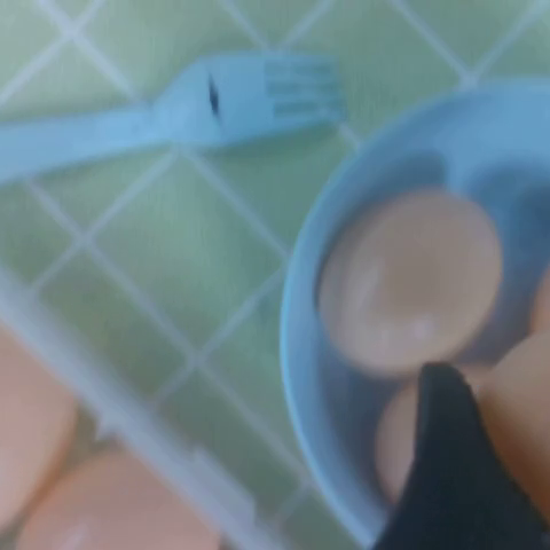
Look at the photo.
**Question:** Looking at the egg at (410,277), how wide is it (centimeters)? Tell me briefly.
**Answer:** For the egg at (410,277), the width is 5.3 cm.

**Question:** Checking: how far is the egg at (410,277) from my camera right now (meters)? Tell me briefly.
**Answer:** The distance from the camera to the egg at (410,277) is 0.180 m.

